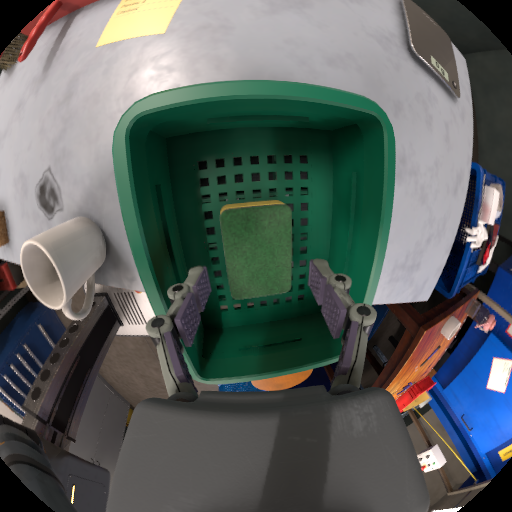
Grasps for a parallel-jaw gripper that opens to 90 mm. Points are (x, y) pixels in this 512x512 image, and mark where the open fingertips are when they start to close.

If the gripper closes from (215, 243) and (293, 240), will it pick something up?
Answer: Yes

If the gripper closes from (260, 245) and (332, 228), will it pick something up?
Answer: No

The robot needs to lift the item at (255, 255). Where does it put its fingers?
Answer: [[214, 251], [295, 242]]

